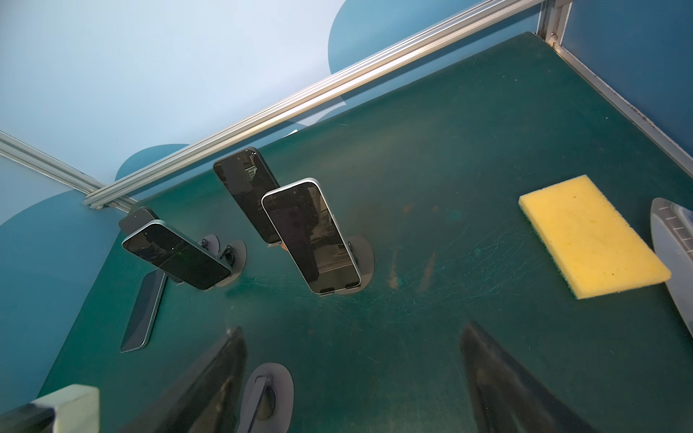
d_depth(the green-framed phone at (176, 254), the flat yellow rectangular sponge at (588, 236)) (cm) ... 11.9
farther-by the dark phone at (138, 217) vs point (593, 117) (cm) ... 8.2
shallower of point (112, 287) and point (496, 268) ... point (496, 268)
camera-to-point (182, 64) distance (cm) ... 48.8
